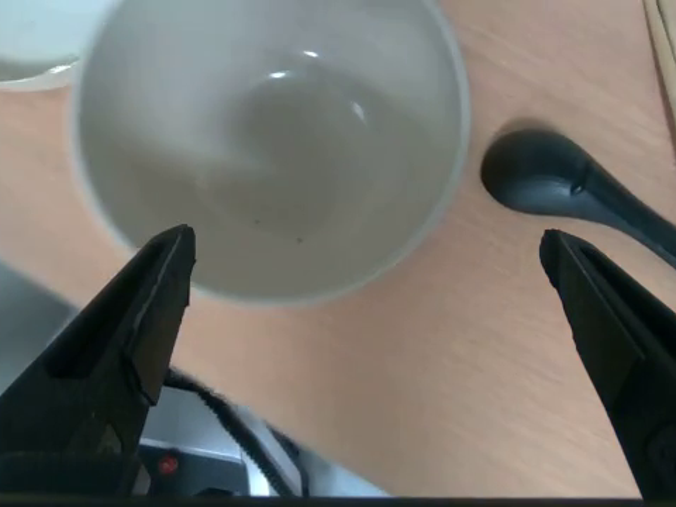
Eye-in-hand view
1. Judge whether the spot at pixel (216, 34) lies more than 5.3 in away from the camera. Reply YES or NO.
YES
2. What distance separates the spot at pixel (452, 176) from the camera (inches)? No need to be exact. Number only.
7
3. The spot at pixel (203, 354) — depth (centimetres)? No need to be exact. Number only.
23
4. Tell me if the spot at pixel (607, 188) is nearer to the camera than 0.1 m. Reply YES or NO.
NO
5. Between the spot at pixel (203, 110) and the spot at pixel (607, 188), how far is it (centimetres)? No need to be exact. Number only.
20
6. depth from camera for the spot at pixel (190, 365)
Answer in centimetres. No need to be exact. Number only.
23
